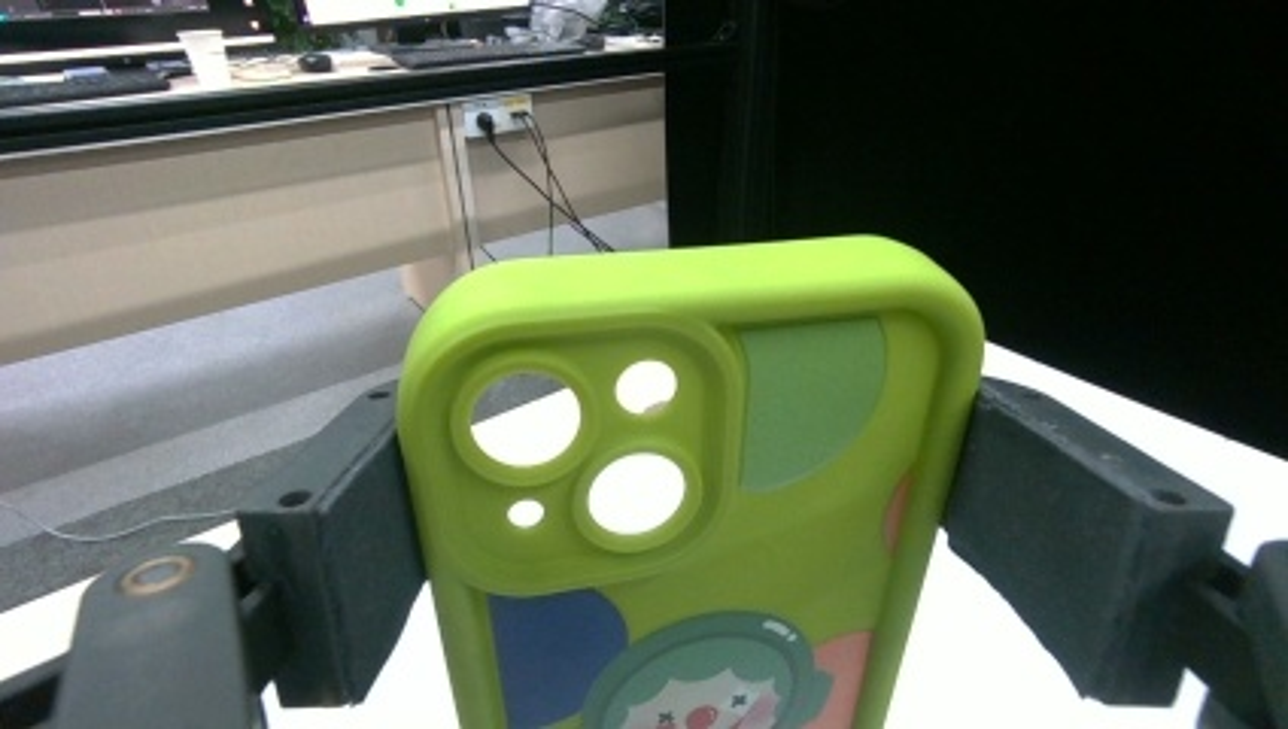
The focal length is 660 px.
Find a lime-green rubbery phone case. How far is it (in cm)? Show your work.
Position in the image: (678, 523)
Edge pixels: (411, 482), (949, 482)
Apparent size = 949 - 411 = 538 px
True size ≈ 7.4 cm
Distance from the camera = focal length · true size / apparent size = 660 · 7.4 / 538 = 9.1 cm
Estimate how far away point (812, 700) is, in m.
0.121
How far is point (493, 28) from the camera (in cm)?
179.5
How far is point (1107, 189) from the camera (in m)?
0.921
